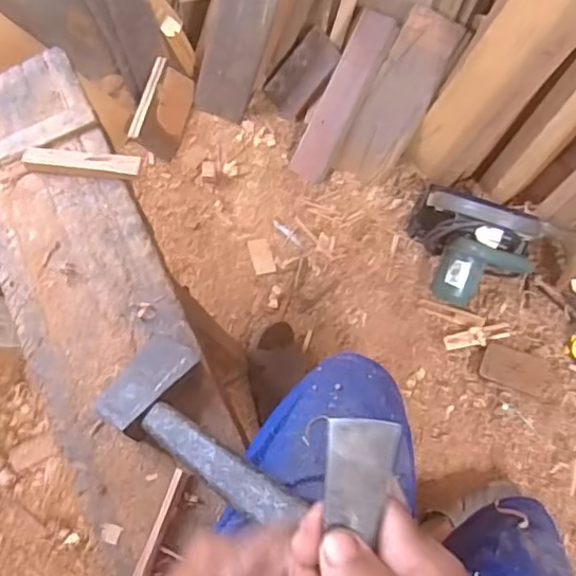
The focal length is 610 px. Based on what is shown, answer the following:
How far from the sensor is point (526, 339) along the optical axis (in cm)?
127.7

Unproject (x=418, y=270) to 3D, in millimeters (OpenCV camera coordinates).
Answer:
(284, -38, 1349)

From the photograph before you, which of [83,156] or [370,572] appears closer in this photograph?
[370,572]

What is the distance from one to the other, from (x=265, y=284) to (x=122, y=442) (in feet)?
2.318

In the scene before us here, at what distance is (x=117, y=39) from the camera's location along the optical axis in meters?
1.289

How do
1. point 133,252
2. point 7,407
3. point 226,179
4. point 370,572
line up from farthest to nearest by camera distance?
point 226,179, point 7,407, point 133,252, point 370,572

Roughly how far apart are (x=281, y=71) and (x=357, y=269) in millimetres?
506

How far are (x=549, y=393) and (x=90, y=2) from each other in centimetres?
122.4

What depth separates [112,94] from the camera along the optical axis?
141.6 centimetres

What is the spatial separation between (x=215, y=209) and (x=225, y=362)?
46.1 cm

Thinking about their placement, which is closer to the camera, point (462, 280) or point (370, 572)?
point (370, 572)

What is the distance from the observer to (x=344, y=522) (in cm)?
26.9

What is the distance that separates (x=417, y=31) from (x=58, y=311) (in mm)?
941

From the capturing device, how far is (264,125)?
1426 mm

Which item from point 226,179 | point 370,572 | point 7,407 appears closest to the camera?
point 370,572

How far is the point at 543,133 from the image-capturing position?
3.993 feet

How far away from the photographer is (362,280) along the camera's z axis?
52.82 inches

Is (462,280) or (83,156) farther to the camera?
(462,280)

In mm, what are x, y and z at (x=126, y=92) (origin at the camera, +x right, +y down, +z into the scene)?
(-380, -459, 1434)

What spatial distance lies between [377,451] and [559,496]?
3.534ft

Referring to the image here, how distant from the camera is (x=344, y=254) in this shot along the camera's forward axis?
1.365 m

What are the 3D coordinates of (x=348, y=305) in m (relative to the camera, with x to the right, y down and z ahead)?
(0.130, 0.038, 1.327)

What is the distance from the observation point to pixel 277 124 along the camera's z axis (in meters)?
1.428
